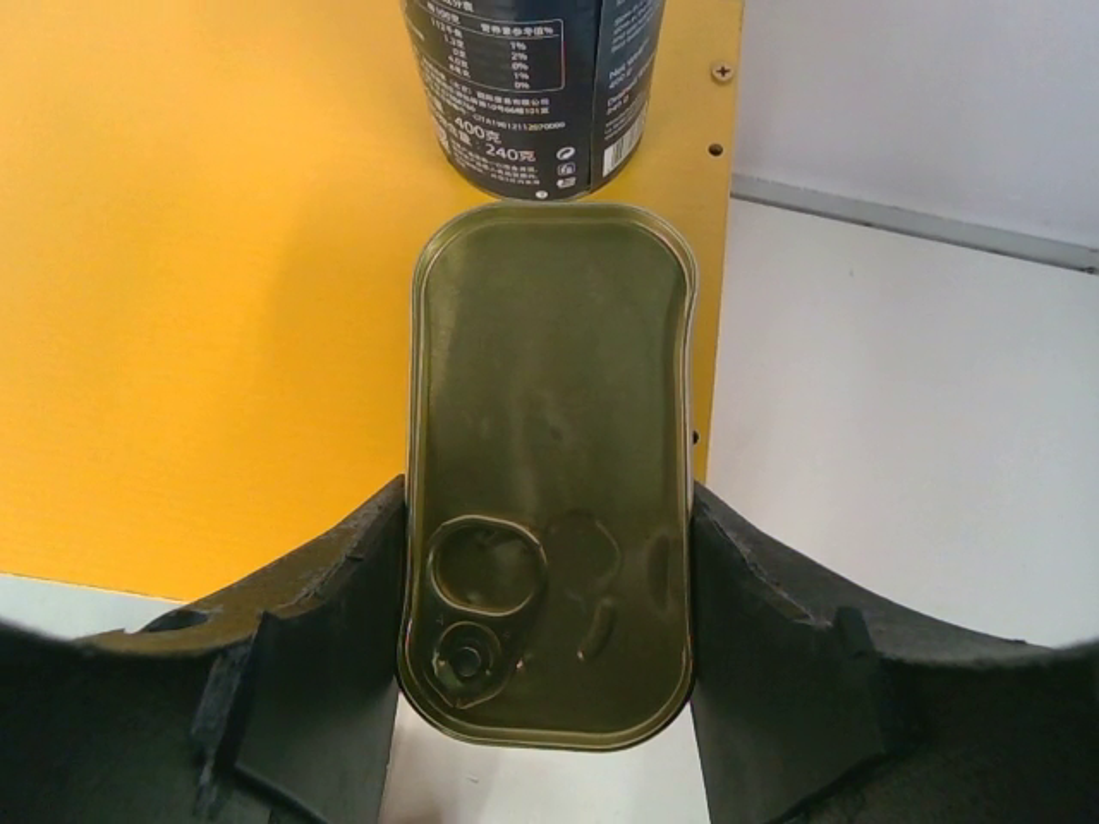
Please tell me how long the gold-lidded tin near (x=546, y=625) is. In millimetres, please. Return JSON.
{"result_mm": 99}

